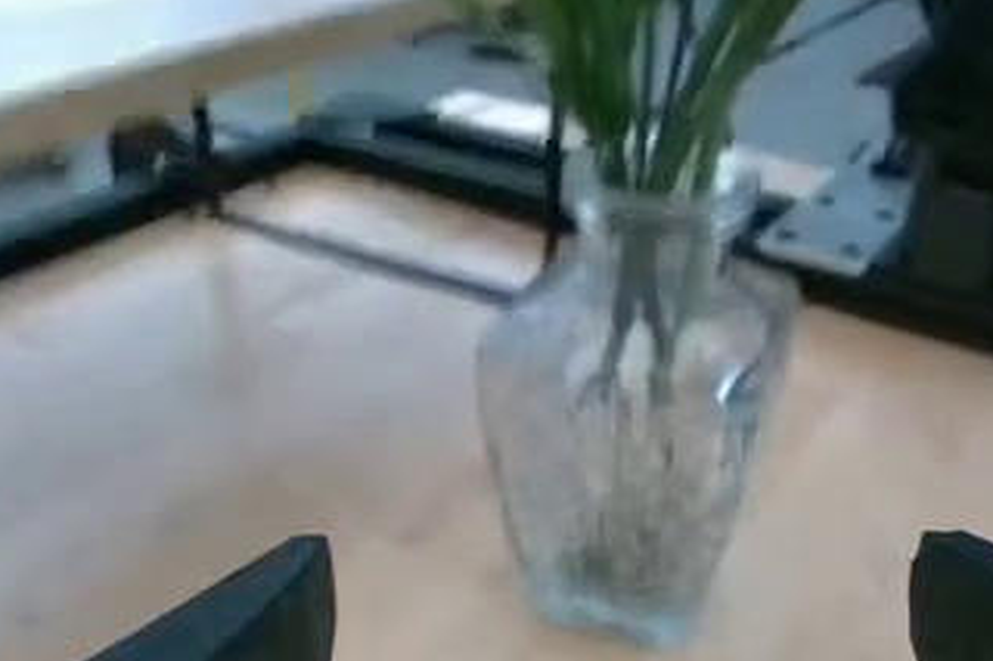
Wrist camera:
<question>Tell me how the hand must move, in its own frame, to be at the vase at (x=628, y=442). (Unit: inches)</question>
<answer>right: 0.6, down: 1.4, forward: 4.5</answer>
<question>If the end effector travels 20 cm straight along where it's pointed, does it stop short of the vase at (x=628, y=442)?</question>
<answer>No.</answer>
